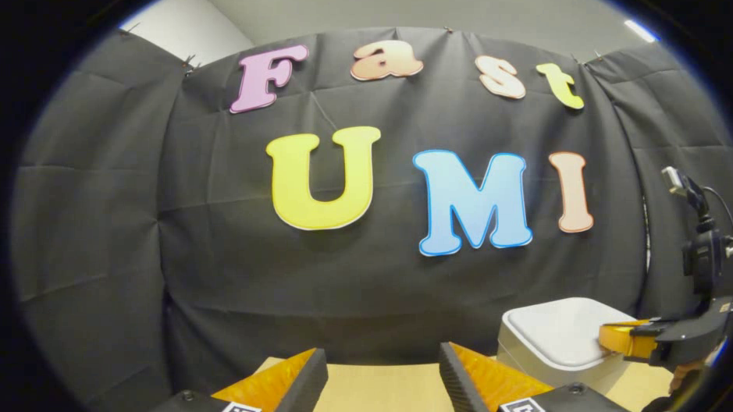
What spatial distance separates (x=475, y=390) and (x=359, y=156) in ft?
2.602

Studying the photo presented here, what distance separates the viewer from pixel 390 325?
0.730m

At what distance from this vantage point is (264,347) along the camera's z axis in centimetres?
78.0

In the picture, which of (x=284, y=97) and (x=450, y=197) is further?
(x=284, y=97)

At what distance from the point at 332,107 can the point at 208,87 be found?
83.5 cm

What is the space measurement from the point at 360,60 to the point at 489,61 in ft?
1.766

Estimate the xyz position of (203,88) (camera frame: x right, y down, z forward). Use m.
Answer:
(-0.909, -0.790, 1.040)

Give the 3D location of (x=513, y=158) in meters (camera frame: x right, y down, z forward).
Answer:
(0.486, -0.199, 0.726)

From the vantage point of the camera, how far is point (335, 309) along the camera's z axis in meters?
0.759

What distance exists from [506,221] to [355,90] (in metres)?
0.758

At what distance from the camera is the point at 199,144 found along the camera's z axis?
96.6 cm

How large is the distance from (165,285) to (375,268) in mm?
1042

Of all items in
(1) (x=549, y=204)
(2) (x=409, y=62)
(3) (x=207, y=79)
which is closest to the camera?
(1) (x=549, y=204)

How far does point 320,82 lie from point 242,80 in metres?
0.469

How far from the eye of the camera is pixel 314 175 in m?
0.845

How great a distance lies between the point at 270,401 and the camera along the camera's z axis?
0.070m

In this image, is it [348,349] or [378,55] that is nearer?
[348,349]

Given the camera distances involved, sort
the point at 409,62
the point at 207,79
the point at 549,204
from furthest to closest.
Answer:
the point at 207,79 → the point at 409,62 → the point at 549,204

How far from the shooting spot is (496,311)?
2.236ft

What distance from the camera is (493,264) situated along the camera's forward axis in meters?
0.706

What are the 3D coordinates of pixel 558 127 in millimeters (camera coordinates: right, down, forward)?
(737, -383, 724)

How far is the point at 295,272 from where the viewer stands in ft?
2.602
